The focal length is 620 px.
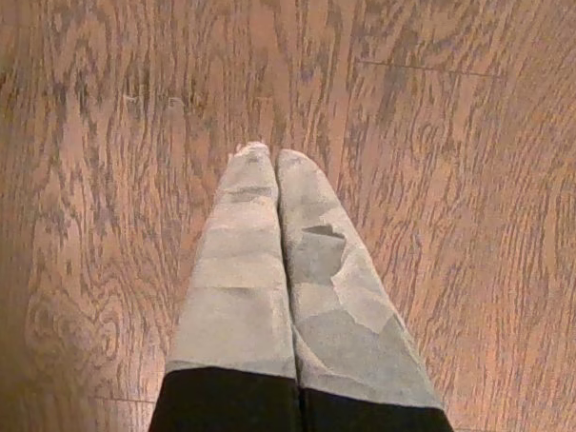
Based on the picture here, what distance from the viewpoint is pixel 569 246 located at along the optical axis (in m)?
0.566

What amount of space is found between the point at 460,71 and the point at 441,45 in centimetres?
2.7

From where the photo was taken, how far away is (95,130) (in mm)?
485

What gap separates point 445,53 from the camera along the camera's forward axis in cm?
51.2

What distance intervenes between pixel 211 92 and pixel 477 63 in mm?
218

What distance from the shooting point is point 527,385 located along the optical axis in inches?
23.22

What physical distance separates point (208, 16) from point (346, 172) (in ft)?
0.558

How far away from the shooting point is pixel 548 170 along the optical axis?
547 millimetres

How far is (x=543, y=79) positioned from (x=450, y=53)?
8.2 centimetres

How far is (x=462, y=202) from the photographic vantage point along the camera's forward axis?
1.778 feet

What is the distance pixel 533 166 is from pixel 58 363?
1.452 ft

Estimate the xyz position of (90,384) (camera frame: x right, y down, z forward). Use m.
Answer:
(-0.175, 0.149, 0.527)

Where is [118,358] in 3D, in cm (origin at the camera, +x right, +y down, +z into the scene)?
(-15.0, 12.5, 52.6)

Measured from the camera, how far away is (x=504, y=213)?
0.550 metres

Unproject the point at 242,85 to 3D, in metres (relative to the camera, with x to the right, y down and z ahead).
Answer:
(-0.039, -0.107, 0.495)

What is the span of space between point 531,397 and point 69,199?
0.452 m

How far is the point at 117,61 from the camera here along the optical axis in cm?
47.7

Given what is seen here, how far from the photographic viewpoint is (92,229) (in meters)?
0.501
